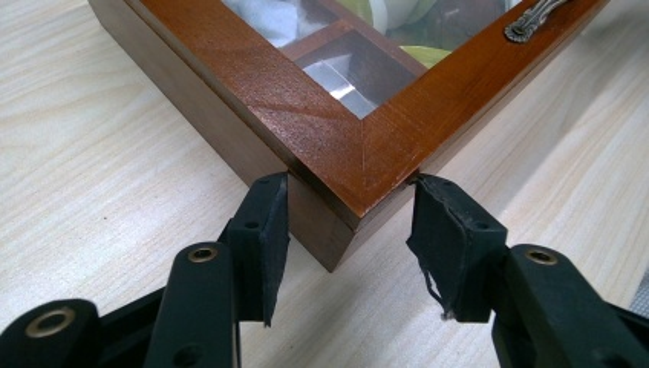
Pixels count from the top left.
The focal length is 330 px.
Prompt: How far does point (317, 270) lie from the point of view of this shot, in centimetres? A rough figure will do.
Response: 14 cm

Prompt: How far does point (89, 187) lie from the point of view of this shot, in centimetres? A rough figure will do.
Response: 14 cm

Prompt: How far does point (446, 120) lie from the point of view of this shot, in centimetres? A rough figure will do.
Response: 10 cm

Prompt: How far does point (571, 92) lie from the point of view of this shot, in centimetres? A rough figure will do.
Response: 21 cm

Prompt: How far does point (257, 270) lie from the point of view of this shot, in centimetres? A rough figure will do.
Response: 7 cm

Prompt: How far does point (628, 69) lie from the point of view of this shot, in centimetres? A rough figure will do.
Response: 23 cm

Prompt: Estimate, in the real 3D scene, the distance from point (628, 69) to point (317, 270). Use centimetres. A rough figure will do.
Response: 25 cm

